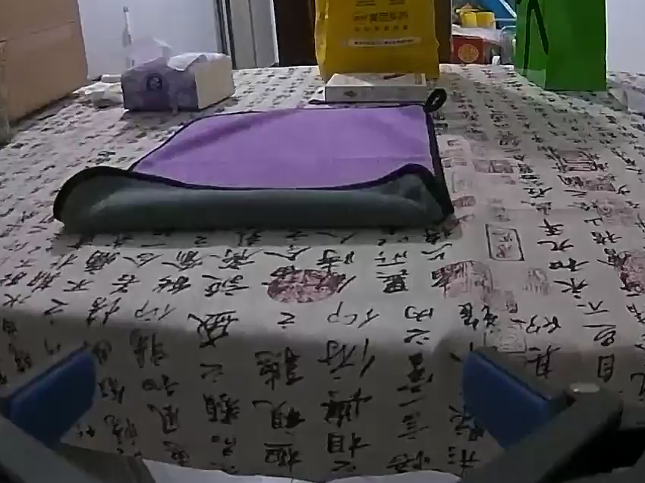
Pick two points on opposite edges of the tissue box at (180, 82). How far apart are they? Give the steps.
Real span ≈ 15.8 cm
Edges: (122, 90), (232, 76)
Span in the image = √((232 - 122)² + (90 - 76)²) = 111 px
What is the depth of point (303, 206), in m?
0.382
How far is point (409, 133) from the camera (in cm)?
54.5
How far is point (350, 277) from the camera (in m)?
0.321
